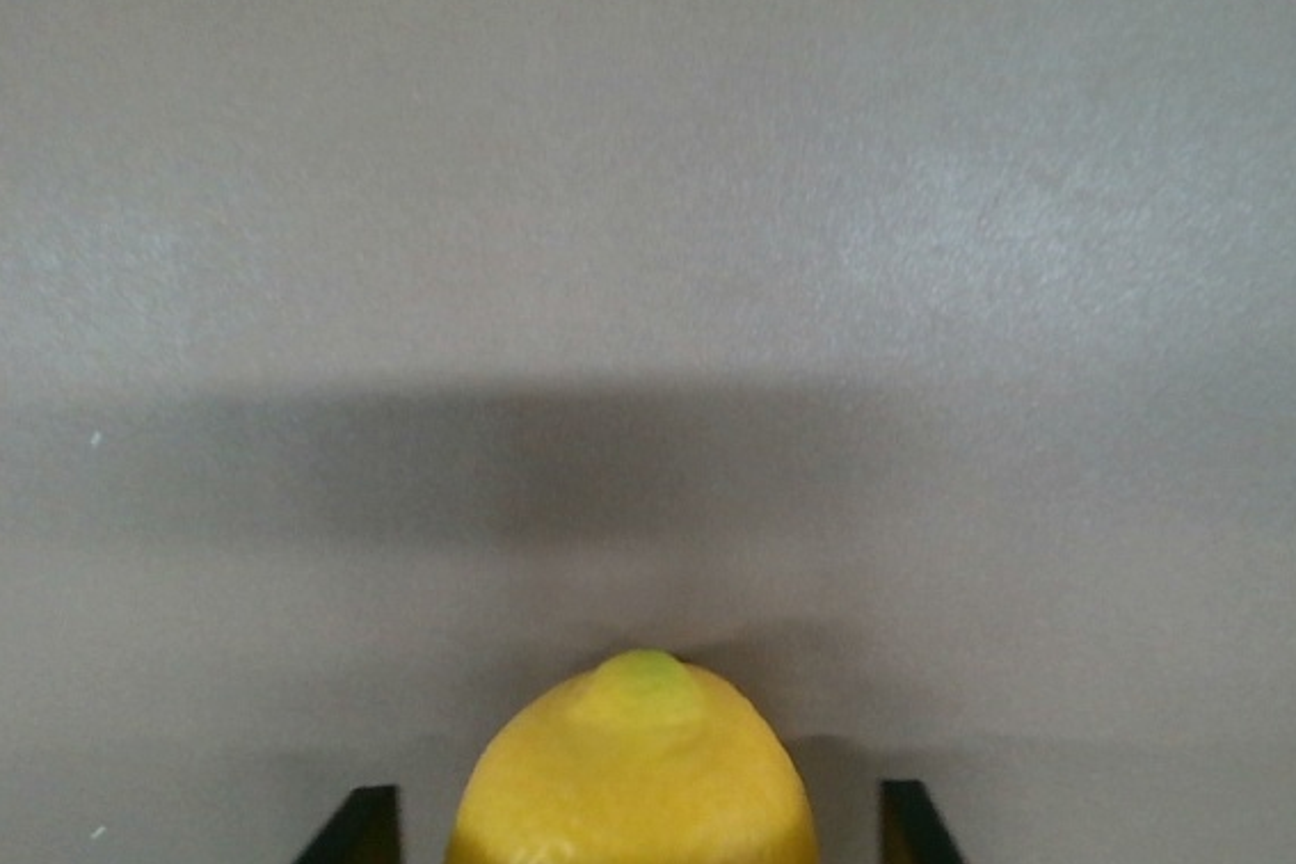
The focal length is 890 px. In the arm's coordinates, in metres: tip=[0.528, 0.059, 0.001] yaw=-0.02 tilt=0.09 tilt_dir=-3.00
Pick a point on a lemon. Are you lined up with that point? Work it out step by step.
Lemon: at (634, 862)
Going straight down, the gripper lands at: (640, 805)
Offset right in the image ≈ 0.005 m
Offset up in the image ≈ 0.011 m (measured in the arm's xy plane; from this camera angle, the point appears below the landing spot)
Image right, in the arm's axes = (cos(yaw), sin(yaw)) = (cos(-0.02), sin(-0.02)) = (1.000, -0.020)
Image up, in the arm's axes = (-sin(yaw), cos(yaw)) = (0.020, 1.000)
Move = offset right · image right + offset up · image up = 0.005 · (1.000, -0.020) + 0.011 · (0.020, 1.000) = (0.005, 0.011) m
New position = tip + move = (0.528, 0.059) + (0.005, 0.011) = (0.533, 0.070) m
Length of the move = √(0.005² + 0.011²) = 0.012 m
Lined up (within 0.02 m)? 0.012 < 0.02, so yes
